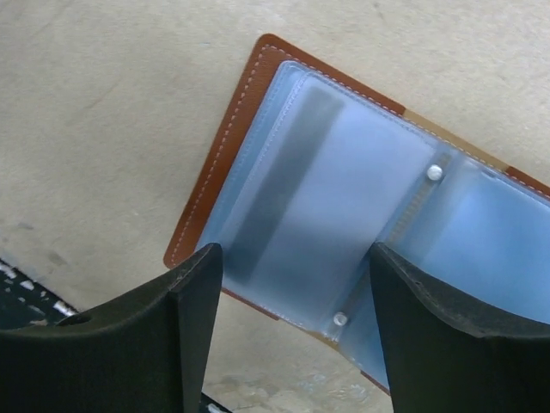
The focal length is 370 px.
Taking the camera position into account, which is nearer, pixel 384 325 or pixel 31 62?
pixel 384 325

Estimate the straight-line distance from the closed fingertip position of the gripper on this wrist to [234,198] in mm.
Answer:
33

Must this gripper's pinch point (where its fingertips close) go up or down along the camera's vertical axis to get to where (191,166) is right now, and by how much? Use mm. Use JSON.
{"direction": "up", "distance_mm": 34}

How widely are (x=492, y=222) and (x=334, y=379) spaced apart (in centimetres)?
10.2

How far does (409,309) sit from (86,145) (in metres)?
0.142

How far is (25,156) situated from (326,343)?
156mm

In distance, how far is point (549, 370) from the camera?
45mm

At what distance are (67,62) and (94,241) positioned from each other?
0.076 meters

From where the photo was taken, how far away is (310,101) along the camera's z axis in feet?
0.449

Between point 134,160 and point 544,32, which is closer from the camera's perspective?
point 544,32

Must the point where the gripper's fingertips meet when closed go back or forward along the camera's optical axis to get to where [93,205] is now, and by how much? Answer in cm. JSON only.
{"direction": "forward", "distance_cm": 2.0}

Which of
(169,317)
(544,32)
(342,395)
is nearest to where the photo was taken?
(169,317)

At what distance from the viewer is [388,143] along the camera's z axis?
0.135 metres

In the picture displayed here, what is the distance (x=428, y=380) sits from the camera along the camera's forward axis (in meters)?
0.081

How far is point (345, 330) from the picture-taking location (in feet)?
0.519

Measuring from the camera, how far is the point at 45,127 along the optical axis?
16.2 centimetres

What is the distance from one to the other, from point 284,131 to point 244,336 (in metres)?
0.098

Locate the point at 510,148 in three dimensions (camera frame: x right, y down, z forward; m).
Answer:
(0.087, -0.022, 0.133)

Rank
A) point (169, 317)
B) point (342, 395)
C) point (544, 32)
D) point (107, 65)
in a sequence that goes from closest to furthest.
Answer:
point (169, 317) → point (544, 32) → point (107, 65) → point (342, 395)

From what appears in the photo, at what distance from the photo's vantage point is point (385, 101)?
13.6cm

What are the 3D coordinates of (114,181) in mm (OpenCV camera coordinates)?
(-68, -10, 164)

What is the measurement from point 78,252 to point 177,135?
0.249ft

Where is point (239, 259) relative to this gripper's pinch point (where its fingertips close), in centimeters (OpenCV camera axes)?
(-2.3, 0.4, 0.7)

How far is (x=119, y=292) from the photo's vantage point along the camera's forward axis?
0.181 metres

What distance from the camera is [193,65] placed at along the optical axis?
145 mm

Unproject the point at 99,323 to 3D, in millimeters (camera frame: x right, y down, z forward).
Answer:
(-34, 22, 74)

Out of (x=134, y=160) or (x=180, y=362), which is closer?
(x=180, y=362)
